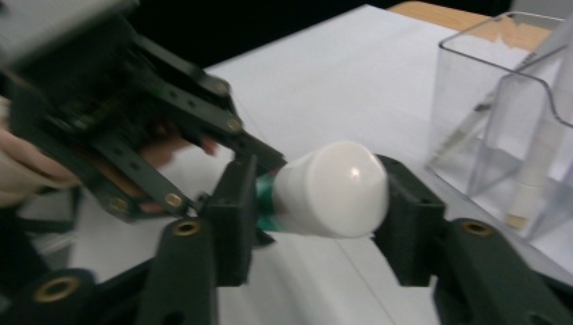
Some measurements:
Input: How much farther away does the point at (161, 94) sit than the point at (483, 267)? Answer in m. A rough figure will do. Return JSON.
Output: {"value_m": 0.09}
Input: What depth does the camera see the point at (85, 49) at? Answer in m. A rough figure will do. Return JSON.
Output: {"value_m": 0.12}
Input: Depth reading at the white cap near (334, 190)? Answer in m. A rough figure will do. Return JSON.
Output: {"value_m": 0.08}
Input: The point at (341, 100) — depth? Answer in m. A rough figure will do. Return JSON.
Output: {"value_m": 0.33}
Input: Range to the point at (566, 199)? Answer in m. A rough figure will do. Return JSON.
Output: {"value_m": 0.15}
